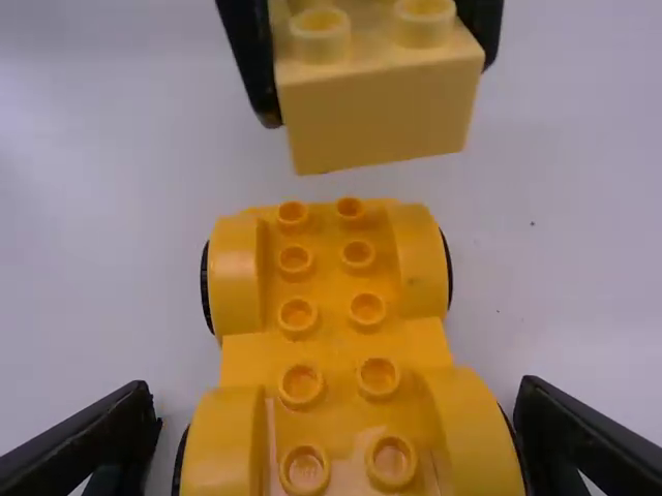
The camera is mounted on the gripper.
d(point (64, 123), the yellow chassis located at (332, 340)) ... 6.9 inches
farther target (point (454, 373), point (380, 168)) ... point (380, 168)
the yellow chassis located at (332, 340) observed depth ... 3.7 inches
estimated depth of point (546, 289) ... 5.0 inches
